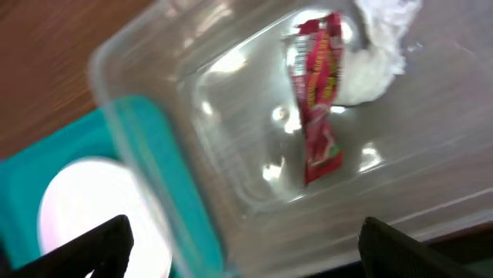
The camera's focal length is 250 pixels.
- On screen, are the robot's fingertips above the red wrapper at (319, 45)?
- No.
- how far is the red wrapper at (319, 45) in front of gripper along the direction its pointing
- Looks like 13.5 centimeters.
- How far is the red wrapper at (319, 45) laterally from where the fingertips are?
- Estimate: 5.8 centimeters right.
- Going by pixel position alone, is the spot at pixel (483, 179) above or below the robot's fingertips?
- In the photo, the spot at pixel (483, 179) is above the robot's fingertips.
